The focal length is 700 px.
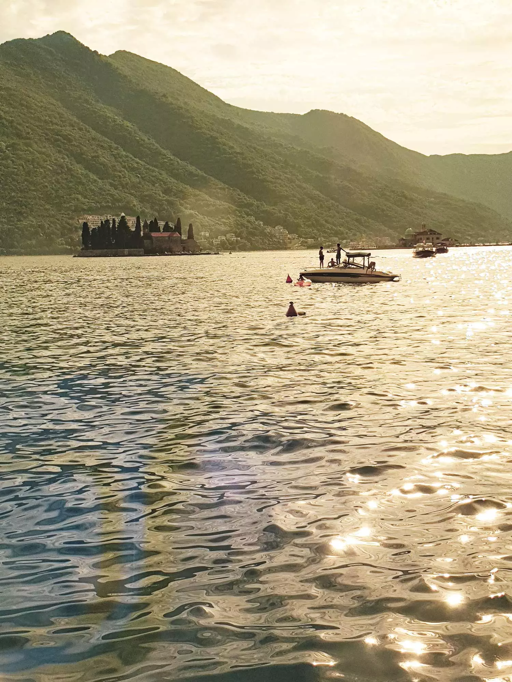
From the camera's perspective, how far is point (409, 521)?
7969 mm

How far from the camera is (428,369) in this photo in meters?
18.5

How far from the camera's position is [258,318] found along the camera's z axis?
34312mm

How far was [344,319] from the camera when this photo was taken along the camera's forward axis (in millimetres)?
33688

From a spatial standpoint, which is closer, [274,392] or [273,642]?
[273,642]

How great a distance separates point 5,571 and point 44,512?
1676 millimetres

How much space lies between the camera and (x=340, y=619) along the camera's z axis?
580cm

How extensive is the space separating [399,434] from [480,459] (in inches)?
71.4

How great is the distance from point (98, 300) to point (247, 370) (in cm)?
3194

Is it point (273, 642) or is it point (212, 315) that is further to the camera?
point (212, 315)

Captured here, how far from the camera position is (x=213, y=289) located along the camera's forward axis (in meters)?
61.5

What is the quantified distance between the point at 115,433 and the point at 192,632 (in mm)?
7022

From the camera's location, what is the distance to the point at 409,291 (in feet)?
190

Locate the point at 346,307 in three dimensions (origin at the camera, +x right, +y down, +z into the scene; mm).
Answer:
(5304, -1995, 41375)

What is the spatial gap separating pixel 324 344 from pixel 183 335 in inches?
233

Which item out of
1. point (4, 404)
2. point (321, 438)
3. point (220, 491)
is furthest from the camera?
point (4, 404)

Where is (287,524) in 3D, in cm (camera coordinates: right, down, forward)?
(36, 208, 797)

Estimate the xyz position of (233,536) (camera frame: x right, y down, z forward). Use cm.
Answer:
(-24, 213, 765)

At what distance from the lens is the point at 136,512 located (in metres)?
8.52

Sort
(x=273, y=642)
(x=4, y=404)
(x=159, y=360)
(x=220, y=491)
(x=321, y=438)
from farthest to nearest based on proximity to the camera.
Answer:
(x=159, y=360)
(x=4, y=404)
(x=321, y=438)
(x=220, y=491)
(x=273, y=642)

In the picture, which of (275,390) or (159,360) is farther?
(159,360)

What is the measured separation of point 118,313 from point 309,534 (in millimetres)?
31205

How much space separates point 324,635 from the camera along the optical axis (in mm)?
5543
